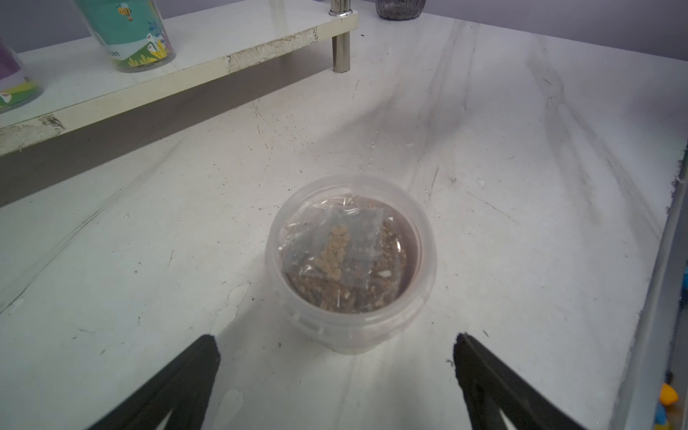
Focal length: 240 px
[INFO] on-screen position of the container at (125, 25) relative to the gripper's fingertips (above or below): Above.
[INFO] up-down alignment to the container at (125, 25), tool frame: 126 mm up.
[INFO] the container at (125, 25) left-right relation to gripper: Left.
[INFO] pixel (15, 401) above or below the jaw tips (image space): Below.
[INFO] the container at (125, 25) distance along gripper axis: 177 mm.
